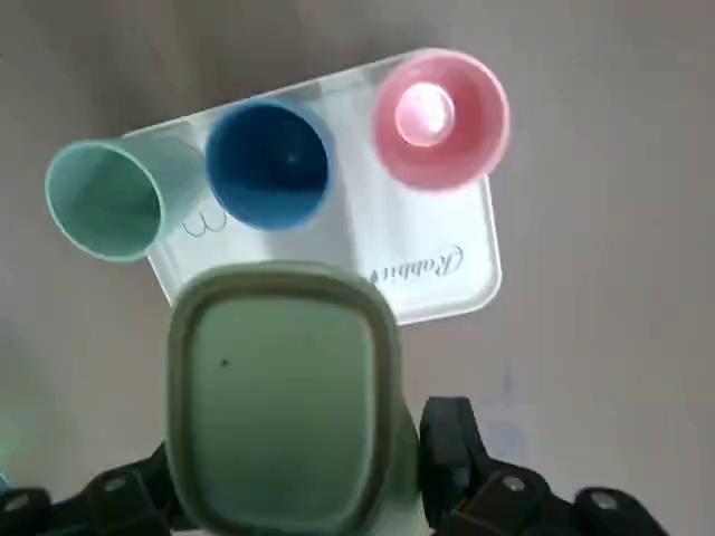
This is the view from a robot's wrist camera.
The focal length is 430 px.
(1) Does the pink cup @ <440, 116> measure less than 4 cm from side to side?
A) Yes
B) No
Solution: B)
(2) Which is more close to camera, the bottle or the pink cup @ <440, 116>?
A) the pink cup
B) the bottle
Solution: B)
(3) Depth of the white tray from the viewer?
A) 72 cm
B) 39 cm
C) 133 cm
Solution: B)
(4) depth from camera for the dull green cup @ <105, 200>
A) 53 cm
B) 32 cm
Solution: B)
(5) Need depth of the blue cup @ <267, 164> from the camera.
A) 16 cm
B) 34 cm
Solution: B)
